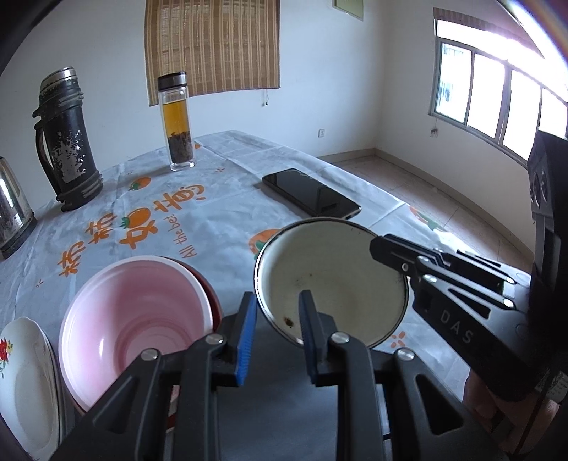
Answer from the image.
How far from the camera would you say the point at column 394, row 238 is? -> Roughly 0.143 m
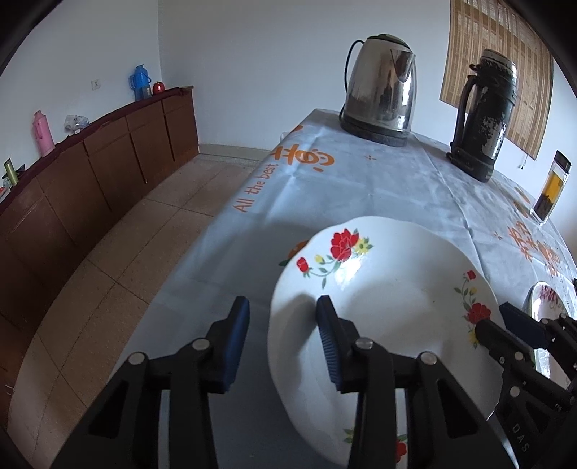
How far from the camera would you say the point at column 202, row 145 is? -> Roughly 2.071 m
